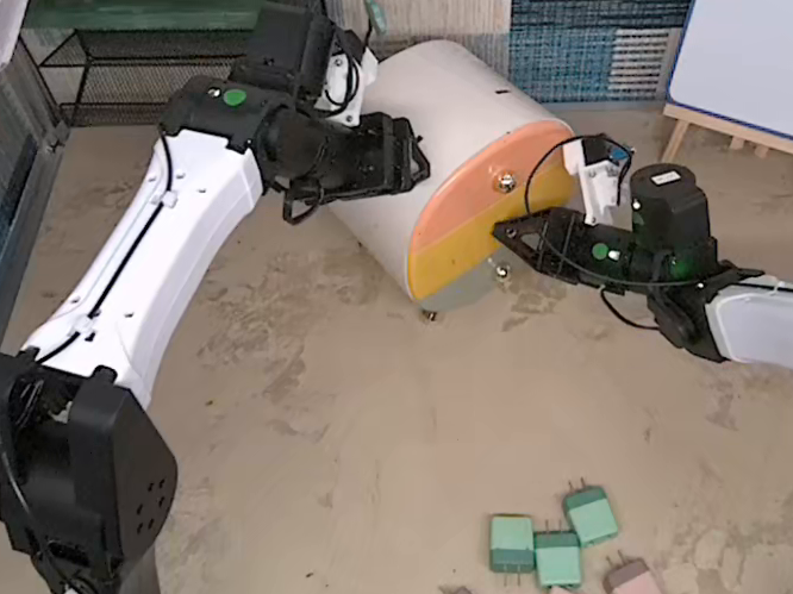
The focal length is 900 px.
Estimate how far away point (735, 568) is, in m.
0.854
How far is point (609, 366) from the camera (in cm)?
99.7
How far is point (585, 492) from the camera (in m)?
0.892
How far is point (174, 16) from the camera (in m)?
0.964
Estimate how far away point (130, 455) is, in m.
0.483
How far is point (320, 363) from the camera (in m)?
0.999
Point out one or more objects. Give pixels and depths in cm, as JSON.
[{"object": "green plug cube one", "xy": [587, 511], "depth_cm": 87.2}, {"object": "black wire shelf rack", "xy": [101, 54], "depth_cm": 116.9}, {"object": "green plug cube two", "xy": [511, 548], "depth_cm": 84.4}, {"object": "green plug cube three", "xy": [559, 552], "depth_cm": 84.6}, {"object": "grey bottom drawer", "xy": [473, 283], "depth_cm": 93.4}]
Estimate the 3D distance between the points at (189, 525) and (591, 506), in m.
0.393
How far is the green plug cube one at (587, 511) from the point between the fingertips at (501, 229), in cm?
28.9
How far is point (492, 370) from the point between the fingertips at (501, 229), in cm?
16.6
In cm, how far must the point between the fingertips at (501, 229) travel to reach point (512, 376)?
17.2
